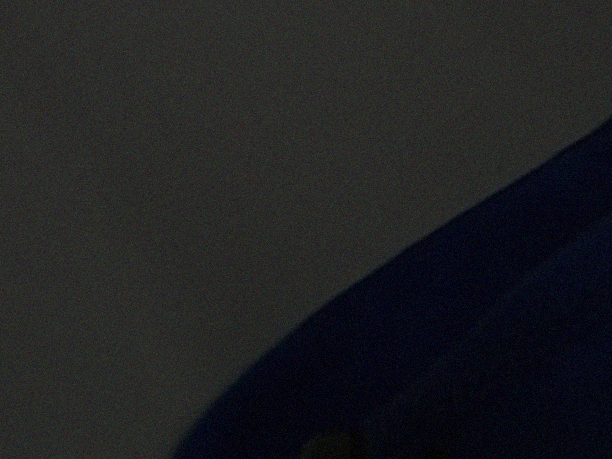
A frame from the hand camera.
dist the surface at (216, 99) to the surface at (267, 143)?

4.0cm

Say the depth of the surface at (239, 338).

52.9cm

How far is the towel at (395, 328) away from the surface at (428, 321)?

1.8cm

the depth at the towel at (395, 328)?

52.5cm

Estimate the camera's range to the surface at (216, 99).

58.4cm

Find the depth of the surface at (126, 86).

58.8cm

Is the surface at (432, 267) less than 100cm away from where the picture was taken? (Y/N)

Y

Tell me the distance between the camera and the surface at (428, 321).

52.7cm

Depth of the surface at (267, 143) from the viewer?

57.3cm

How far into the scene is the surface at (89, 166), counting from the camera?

56.9cm

